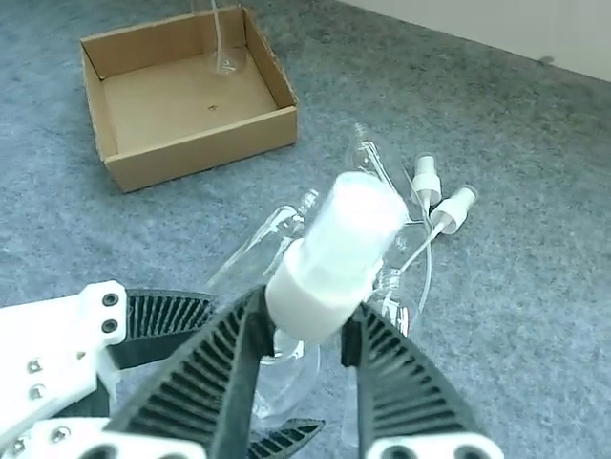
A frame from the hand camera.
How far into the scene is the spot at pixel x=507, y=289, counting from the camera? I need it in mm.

308

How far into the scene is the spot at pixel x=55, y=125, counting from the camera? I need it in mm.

367

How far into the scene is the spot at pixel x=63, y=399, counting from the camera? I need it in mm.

132

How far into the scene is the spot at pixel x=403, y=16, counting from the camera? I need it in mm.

439

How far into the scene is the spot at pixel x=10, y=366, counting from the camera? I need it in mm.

129

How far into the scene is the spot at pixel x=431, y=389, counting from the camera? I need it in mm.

89

